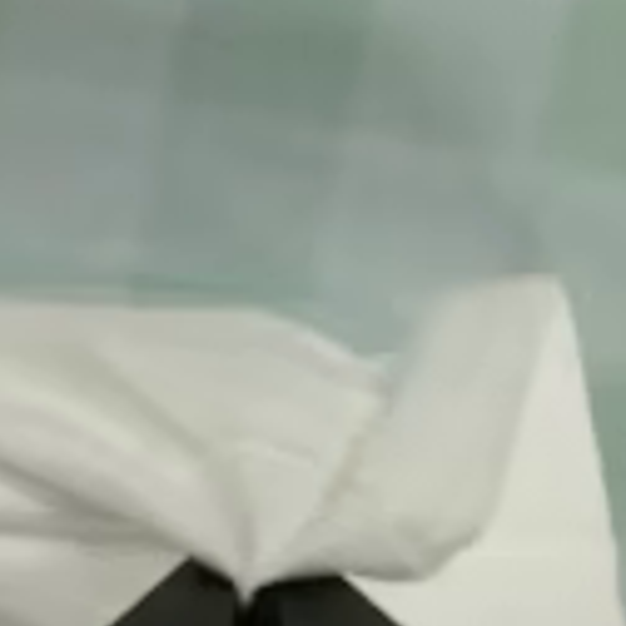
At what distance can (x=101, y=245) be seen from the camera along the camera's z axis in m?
0.244

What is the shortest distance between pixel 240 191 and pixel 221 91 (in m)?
0.021

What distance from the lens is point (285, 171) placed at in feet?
0.793

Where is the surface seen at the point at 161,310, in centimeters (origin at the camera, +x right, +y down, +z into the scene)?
(-3.4, -0.1, 25.2)

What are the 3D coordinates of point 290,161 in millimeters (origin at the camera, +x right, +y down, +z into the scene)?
(-5, -32, 242)

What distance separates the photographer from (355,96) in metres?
0.242

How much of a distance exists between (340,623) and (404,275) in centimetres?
11.4

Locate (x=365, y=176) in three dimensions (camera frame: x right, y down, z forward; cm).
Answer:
(1.1, -2.9, 24.3)

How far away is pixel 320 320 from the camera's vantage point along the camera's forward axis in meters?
0.253

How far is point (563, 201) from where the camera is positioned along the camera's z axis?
24.6 centimetres

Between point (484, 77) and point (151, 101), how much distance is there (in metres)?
0.070

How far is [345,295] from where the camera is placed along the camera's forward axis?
9.93 inches

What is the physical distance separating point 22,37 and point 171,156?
1.59 inches

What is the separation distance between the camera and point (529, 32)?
0.804 ft

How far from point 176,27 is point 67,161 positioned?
37mm

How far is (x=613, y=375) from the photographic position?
253 mm

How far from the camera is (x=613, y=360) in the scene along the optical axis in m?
0.253
